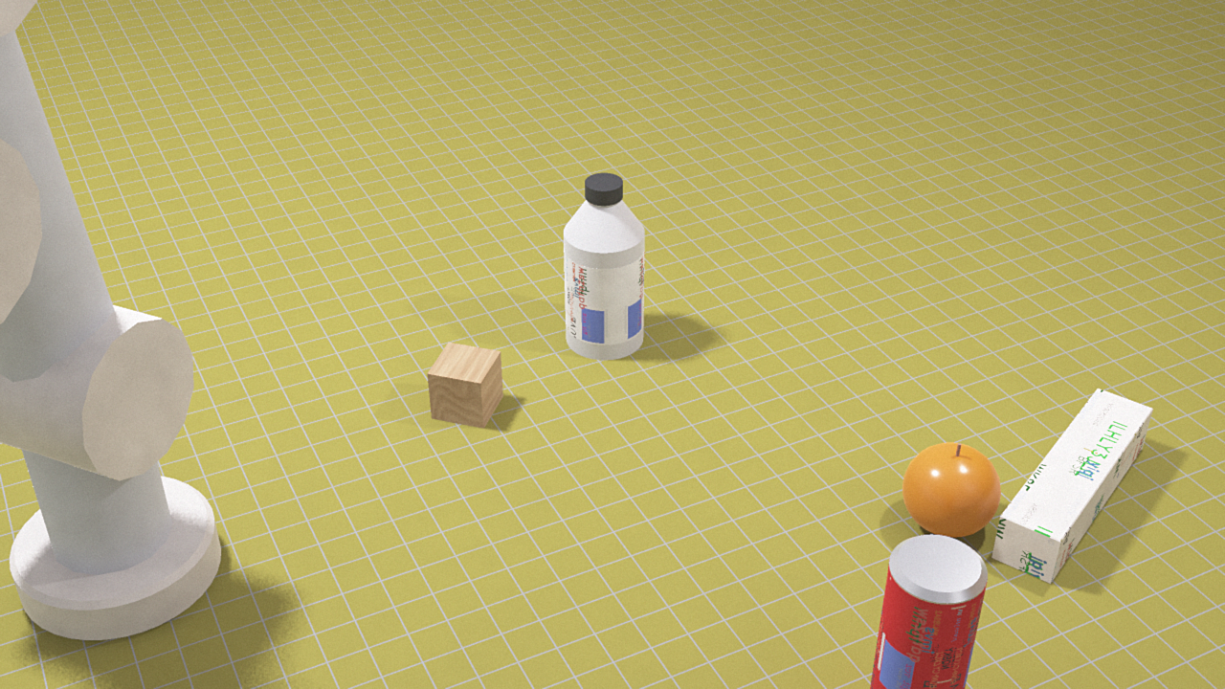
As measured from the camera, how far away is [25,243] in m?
0.65

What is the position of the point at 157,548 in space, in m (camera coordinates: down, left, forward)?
(0.133, 0.297, 0.922)

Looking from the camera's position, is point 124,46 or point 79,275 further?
point 124,46

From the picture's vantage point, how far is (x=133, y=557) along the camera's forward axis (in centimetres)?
90.8

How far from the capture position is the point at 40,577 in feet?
2.96

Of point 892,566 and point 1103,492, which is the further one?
point 1103,492

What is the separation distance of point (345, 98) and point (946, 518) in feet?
2.94

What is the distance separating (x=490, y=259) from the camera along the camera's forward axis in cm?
128.5

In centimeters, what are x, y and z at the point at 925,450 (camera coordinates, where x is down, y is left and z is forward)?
(7.3, -21.7, 97.7)

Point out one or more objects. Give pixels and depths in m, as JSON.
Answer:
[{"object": "bottle", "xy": [604, 273], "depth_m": 1.108}, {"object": "box", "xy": [1071, 485], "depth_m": 0.967}]

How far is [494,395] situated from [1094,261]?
1.876 ft

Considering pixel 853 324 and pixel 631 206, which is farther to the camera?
pixel 631 206

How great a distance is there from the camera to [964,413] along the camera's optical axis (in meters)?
1.10

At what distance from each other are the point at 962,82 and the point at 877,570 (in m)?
0.81

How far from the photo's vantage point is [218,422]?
1.09 m

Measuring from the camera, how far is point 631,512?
3.295 feet

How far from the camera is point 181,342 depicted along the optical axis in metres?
0.87

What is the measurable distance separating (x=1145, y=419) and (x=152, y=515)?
0.70 meters
